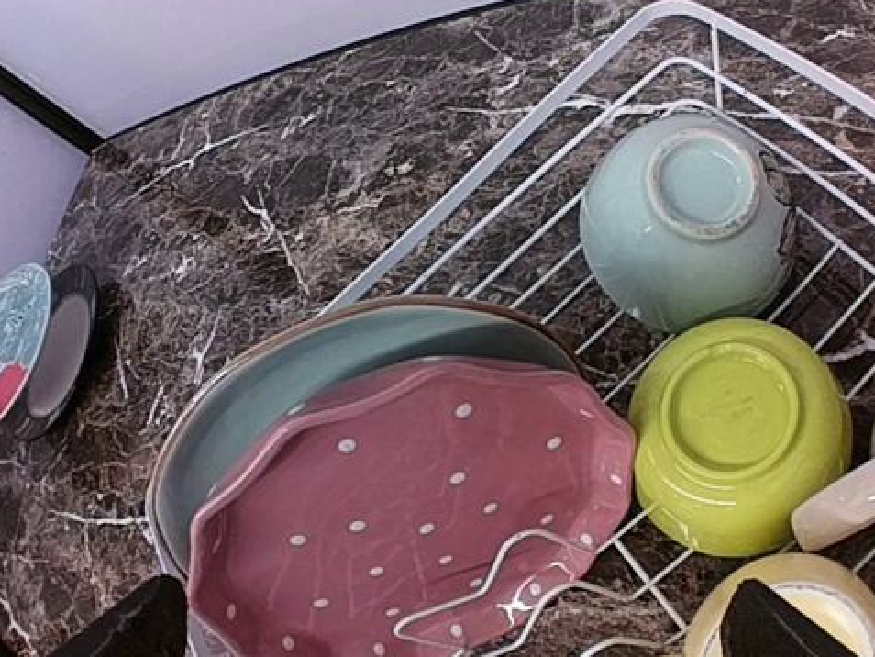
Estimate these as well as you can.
What is the vector from the point where the gripper's fingertips close together to the yellow mug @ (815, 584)? Camera axes: x right, y down, z forward. Unit: inches.
4.1, 1.2, 2.3
